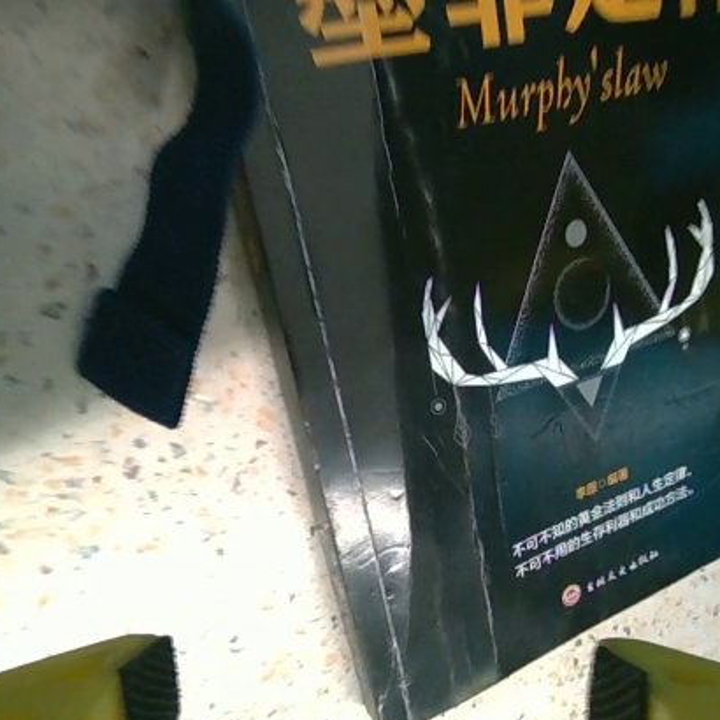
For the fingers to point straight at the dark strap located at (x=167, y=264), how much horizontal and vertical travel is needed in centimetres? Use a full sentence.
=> In the plane normal to the approach direction, the tool must move to align with the dark strap located at (x=167, y=264) by 4.0 cm to the left and 4.1 cm up.
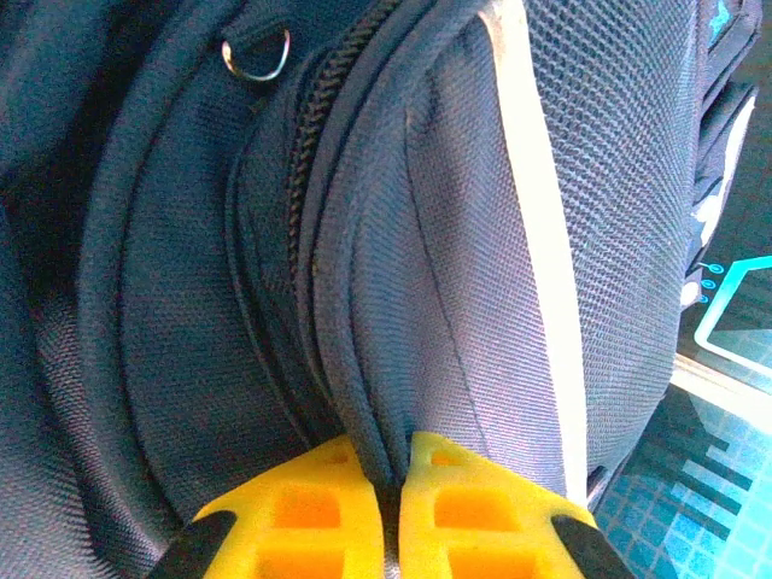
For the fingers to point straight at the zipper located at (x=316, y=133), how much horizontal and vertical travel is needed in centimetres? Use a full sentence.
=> In the plane normal to the approach direction, the tool must move to align with the zipper located at (x=316, y=133) by 1.1 cm to the left and 6.2 cm up.
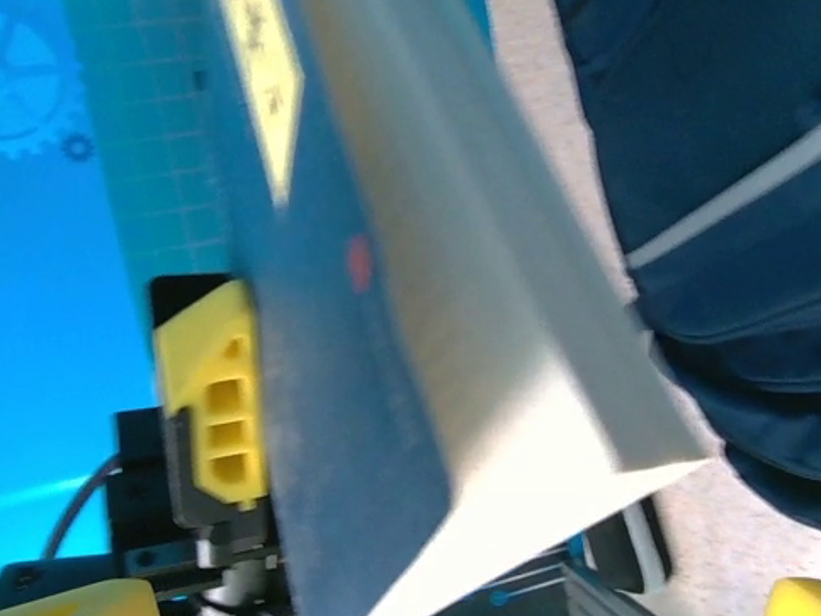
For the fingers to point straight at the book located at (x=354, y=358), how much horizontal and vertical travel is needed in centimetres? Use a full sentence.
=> In the plane normal to the approach direction, the tool must move to align with the book located at (x=354, y=358) by 1.6 cm to the left and 2.8 cm up.
